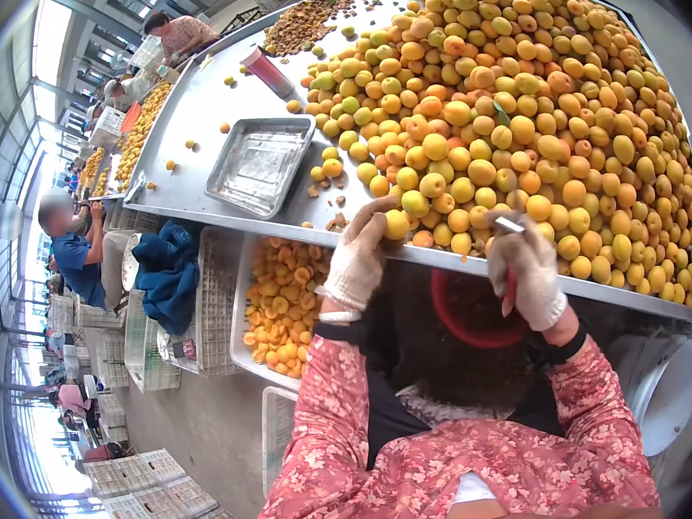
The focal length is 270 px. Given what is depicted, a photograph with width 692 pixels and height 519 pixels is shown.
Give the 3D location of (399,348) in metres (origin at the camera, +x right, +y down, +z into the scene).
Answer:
(0.165, 0.276, 0.787)

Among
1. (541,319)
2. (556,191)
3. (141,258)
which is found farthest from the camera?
(141,258)

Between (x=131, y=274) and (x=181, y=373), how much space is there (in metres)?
0.622

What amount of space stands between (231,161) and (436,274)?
0.651 metres

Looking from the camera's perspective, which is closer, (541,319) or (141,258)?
(541,319)

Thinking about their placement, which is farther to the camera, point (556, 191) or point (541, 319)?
point (556, 191)

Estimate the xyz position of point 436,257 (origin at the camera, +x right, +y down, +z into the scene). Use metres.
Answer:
(0.137, -0.004, 0.393)

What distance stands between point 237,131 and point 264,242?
359mm

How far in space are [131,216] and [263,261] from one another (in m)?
1.575

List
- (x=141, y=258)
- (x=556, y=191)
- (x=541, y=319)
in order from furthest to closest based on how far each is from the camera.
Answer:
(x=141, y=258) > (x=556, y=191) > (x=541, y=319)

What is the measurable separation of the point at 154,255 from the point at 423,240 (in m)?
0.807

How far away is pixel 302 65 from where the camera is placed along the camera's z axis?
683 mm

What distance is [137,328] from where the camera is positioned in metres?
1.236

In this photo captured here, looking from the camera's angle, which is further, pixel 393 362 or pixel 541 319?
pixel 393 362

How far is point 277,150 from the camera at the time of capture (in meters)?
0.625

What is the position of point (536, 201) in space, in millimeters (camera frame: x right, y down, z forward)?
(281, -86, 316)

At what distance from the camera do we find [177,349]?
2.429 ft

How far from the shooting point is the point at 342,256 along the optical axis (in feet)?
1.118

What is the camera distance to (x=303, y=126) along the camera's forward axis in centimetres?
56.8

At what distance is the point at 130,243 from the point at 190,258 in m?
0.736

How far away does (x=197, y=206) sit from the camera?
29.92 inches

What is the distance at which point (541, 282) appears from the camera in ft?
0.687

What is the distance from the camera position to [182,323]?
0.748 m
